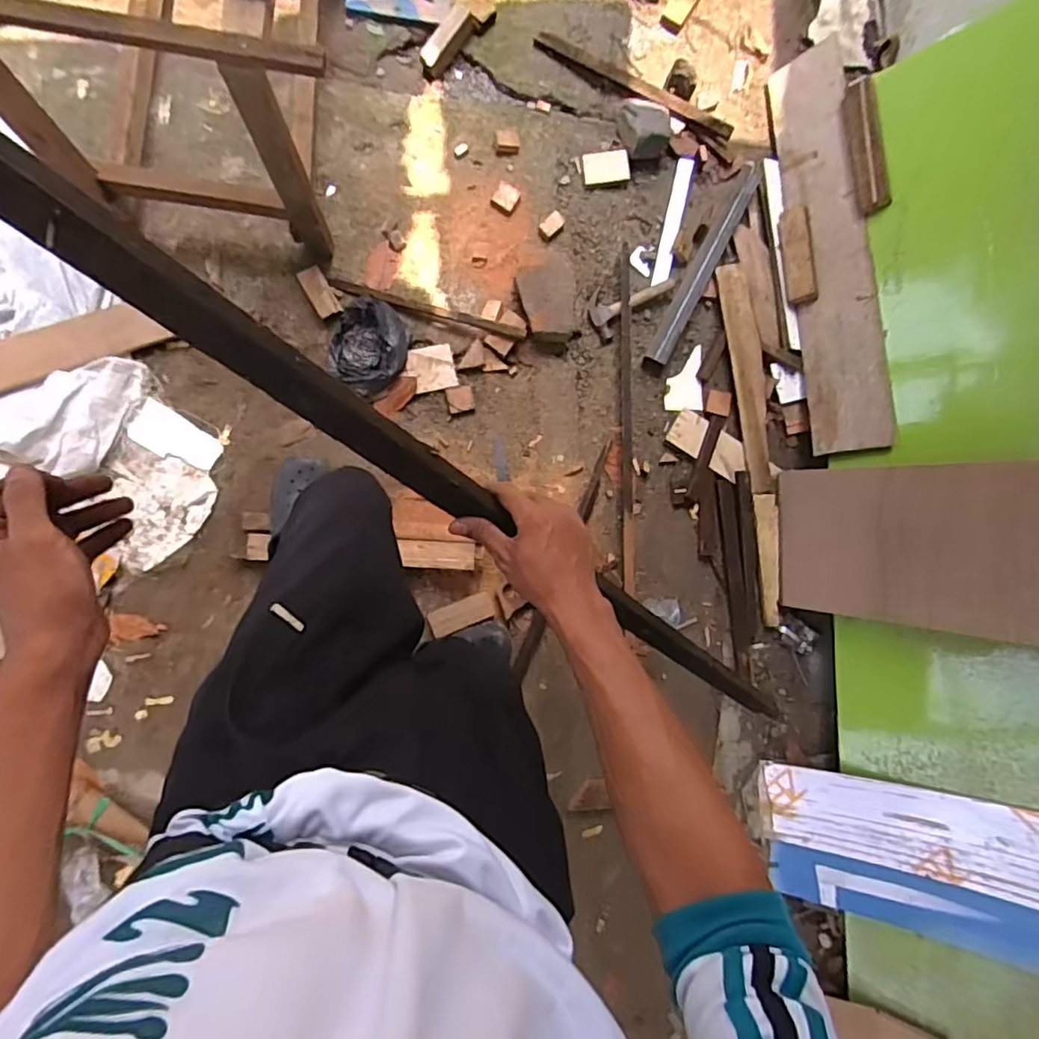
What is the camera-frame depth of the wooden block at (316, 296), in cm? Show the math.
Opposite edges: (305, 268), (335, 317)
Actual size parallel to the image plane ≈ 13.0 cm
Size in pixels = √((335 − 305)² + (317 − 268)²) = 57 px
Focal length ≈ 590 px
Depth = focal length × actual size ÷ size in pixels = 590 × 13.0 ÷ 57 = 134.6 cm
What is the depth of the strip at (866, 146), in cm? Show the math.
Opposite edges: (855, 79), (877, 213)
Actual size parallel to the image plane ≈ 30.7 cm
Size in pixels = √((877 − 855)² + (213 − 79)²) = 136 px
Depth = focal length × actual size ÷ size in pixels = 590 × 30.7 ÷ 136 = 133.2 cm
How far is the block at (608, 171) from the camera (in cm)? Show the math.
Opposite edges: (580, 172), (629, 166)
Actual size parallel to the image plane ≈ 12.2 cm
Size in pixels = √((629 − 580)² + (172 − 166)²) = 49 px
Depth = focal length × actual size ÷ size in pixels = 590 × 12.2 ÷ 49 = 146.9 cm
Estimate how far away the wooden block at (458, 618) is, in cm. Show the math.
Opposite edges: (429, 627), (496, 601)
Actual size parallel to the image plane ≈ 16.7 cm
Size in pixels = √((496 − 429)² + (627 − 601)²) = 72 px
Depth = focal length × actual size ÷ size in pixels = 590 × 16.7 ÷ 72 = 136.8 cm
